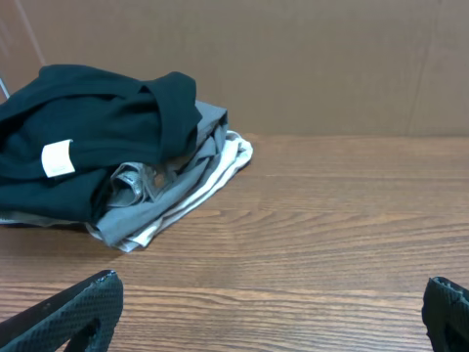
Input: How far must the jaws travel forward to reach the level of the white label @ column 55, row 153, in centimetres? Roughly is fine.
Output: Around 21 cm.
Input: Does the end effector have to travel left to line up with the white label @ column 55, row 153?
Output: Yes.
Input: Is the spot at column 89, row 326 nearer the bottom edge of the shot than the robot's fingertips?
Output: Yes.
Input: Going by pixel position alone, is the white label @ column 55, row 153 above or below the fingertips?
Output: Above.
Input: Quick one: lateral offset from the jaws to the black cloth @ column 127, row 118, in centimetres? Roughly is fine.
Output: Left by 15 cm.
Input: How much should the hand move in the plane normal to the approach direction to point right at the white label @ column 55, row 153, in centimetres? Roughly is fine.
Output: Left by 21 cm, down by 4 cm.
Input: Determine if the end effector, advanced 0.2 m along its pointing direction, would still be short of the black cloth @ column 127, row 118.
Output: Yes.
